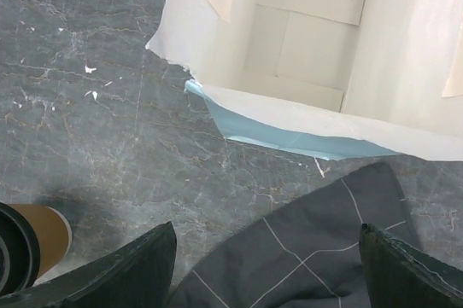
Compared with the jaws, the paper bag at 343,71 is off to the right.
